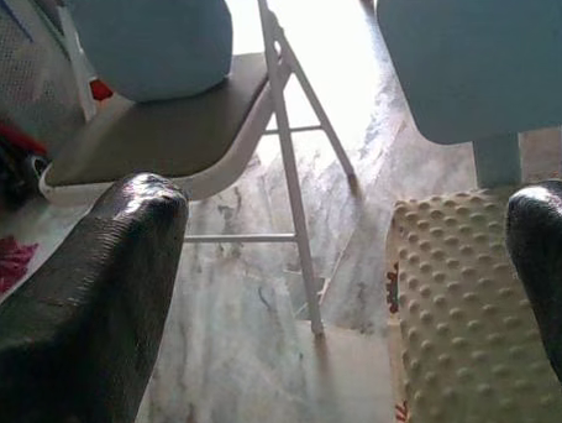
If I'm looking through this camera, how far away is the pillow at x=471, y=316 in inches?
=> ~16.5 inches.
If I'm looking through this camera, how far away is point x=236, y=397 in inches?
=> ~35.8 inches.
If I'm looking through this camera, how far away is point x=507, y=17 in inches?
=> ~16.4 inches.
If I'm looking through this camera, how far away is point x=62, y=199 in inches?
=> ~32.8 inches.
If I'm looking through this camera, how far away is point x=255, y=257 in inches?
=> ~43.4 inches.
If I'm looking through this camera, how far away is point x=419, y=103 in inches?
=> ~18.9 inches.
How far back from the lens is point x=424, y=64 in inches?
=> ~17.9 inches.
